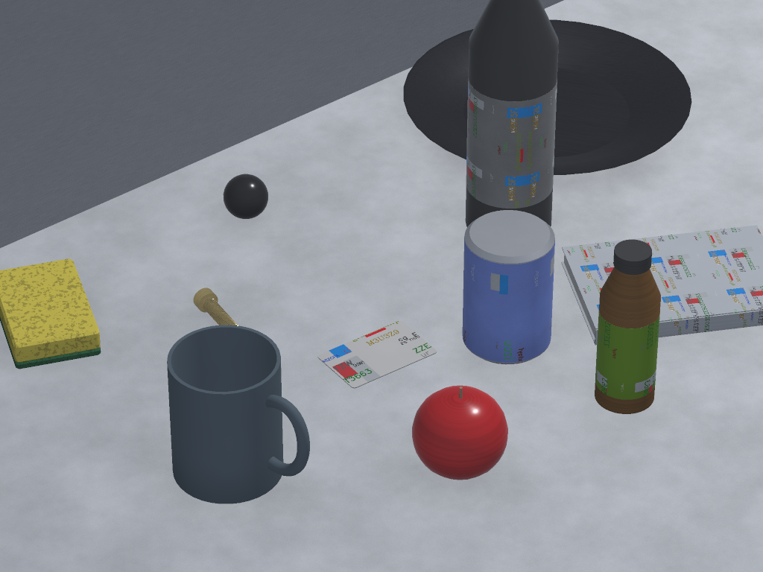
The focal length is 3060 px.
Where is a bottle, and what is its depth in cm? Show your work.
Location: (628, 331)
Edge pixels: (598, 325), (659, 328)
Apparent size = √((659 - 598)² + (328 - 325)²) = 61 px
Physical size ≈ 4.8 cm
Distance from the camera = focal length × physical size / apparent size = 3060 × 4.8 / 61 = 240.8 cm
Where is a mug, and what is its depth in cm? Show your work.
Location: (229, 415)
Edge pixels: (234, 325), (243, 501)
Apparent size = √((243 - 234)² + (501 - 325)²) = 176 px
Physical size ≈ 13.7 cm
Distance from the camera = focal length × physical size / apparent size = 3060 × 13.7 / 176 = 238.2 cm
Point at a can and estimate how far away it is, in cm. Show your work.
Location: (508, 287)
Edge pixels: (506, 364), (510, 210)
Apparent size = √((510 - 506)² + (364 - 210)²) = 154 px
Physical size ≈ 12.7 cm
Distance from the camera = focal length × physical size / apparent size = 3060 × 12.7 / 154 = 252.4 cm
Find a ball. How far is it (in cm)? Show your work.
Location: (245, 196)
Edge pixels: (223, 196), (267, 196)
Apparent size = 267 - 223 = 44 px
Physical size ≈ 3.9 cm
Distance from the camera = focal length × physical size / apparent size = 3060 × 3.9 / 44 = 271.2 cm
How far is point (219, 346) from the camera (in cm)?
240.2
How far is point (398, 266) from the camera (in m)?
2.643
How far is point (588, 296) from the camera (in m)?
2.580
